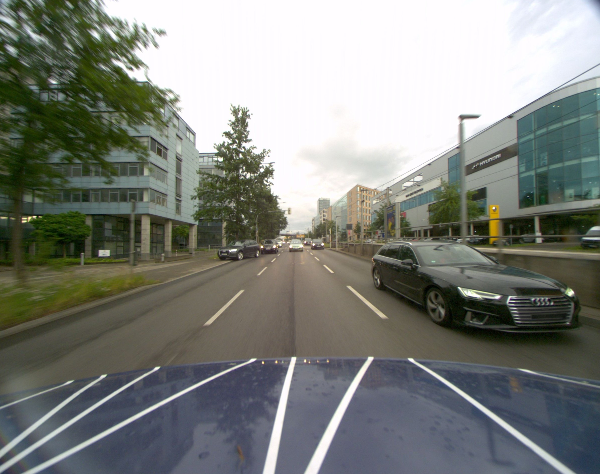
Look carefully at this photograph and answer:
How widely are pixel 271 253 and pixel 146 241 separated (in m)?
17.0

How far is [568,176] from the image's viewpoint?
1255 inches

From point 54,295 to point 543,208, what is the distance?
50424 millimetres

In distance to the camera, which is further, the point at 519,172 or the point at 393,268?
the point at 519,172

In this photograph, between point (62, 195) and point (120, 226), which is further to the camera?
point (120, 226)

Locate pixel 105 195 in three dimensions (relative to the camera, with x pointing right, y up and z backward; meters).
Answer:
(-28.21, 5.91, -32.42)

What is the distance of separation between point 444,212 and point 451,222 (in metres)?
3.07

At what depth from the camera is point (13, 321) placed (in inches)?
160

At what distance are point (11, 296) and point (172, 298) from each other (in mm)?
3164

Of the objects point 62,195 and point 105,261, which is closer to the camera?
point 62,195

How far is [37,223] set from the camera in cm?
2394

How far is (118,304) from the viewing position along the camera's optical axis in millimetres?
6067

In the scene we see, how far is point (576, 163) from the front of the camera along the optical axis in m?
31.5

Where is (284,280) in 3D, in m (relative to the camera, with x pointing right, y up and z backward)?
(-0.65, -1.81, -9.23)

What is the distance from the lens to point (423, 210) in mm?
62469

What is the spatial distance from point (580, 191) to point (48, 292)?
51.0 metres

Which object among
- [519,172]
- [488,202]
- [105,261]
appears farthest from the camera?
[488,202]

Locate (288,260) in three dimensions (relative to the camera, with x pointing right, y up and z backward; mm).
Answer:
(-880, -1845, -17235)

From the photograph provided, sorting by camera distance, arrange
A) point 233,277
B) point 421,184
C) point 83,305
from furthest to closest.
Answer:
point 421,184 → point 233,277 → point 83,305

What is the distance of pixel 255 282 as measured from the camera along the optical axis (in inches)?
357

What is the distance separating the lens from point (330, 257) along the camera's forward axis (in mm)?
18686

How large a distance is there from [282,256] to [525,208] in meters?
40.0

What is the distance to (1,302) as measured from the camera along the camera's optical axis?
495cm
